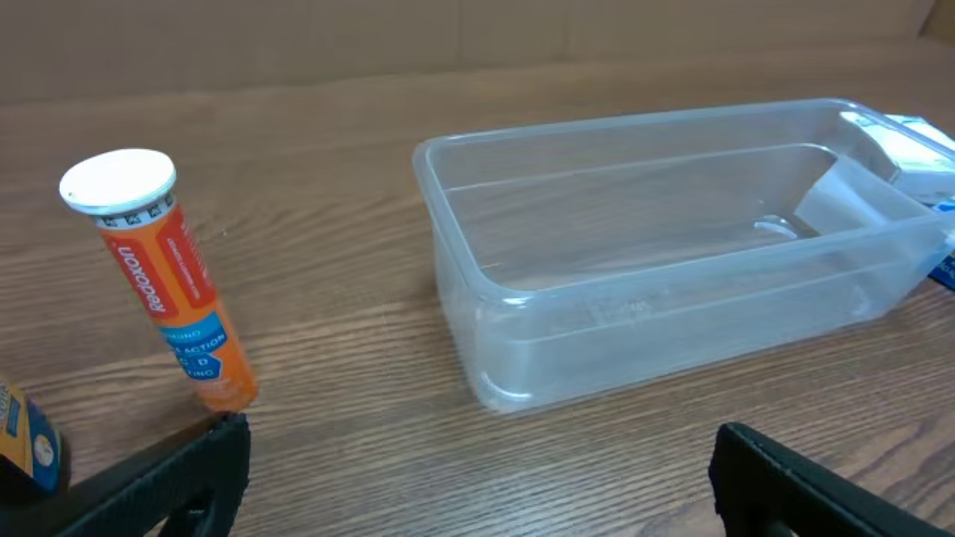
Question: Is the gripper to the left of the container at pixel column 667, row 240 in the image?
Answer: yes

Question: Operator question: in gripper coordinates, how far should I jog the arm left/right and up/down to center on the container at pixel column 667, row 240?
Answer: 14.4 cm to the right and 7.2 cm down

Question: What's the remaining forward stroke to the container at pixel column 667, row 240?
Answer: about 27.4 cm

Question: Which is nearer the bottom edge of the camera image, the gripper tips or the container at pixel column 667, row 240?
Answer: the gripper tips

